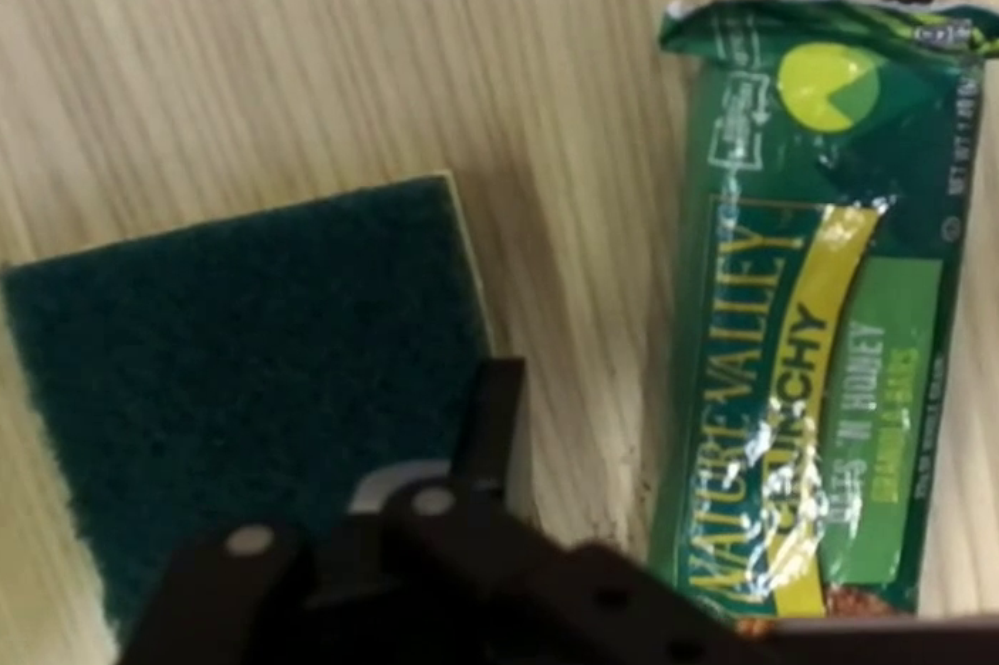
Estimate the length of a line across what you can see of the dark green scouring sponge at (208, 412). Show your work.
Physical span ~ 7.0 cm
Opposite edges: (53, 452), (486, 343)
Apparent span = sqrt((486 - 53)**2 + (452 - 343)**2) = 447 px
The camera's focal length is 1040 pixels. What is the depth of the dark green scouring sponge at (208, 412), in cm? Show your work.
Distance = focal length * physical span / apparent span = 1040 * 7.0 / 447 = 16.3 cm
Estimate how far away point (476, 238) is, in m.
0.175
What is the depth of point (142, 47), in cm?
16.6
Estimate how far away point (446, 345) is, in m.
0.161
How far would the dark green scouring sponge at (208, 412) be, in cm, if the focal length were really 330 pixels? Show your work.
Distance = focal length * physical span / apparent span = 330 * 7.0 / 447 = 5.2 cm
